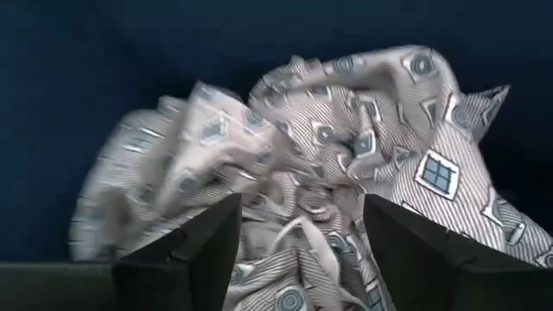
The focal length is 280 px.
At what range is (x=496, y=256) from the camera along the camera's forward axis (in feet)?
0.198

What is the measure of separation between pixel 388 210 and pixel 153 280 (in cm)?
7.0

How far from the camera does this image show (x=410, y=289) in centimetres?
7.4

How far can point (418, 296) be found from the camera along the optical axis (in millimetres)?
71

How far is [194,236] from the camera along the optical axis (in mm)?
70

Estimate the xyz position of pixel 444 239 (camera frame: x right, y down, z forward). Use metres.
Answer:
(0.041, 0.020, 0.068)

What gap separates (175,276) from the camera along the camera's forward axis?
0.175ft

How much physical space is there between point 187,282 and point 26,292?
28 mm

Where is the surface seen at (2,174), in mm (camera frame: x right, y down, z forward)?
(-151, 10, 153)

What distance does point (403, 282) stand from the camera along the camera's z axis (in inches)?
3.07

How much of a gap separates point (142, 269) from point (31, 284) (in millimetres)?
13

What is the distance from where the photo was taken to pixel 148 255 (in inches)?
2.34

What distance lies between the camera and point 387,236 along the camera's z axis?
0.283 ft

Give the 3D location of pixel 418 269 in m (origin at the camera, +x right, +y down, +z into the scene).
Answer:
(0.036, 0.029, 0.071)

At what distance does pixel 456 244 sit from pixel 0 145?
0.705ft

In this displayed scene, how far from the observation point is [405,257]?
0.076 metres

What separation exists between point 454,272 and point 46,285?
7.1 centimetres
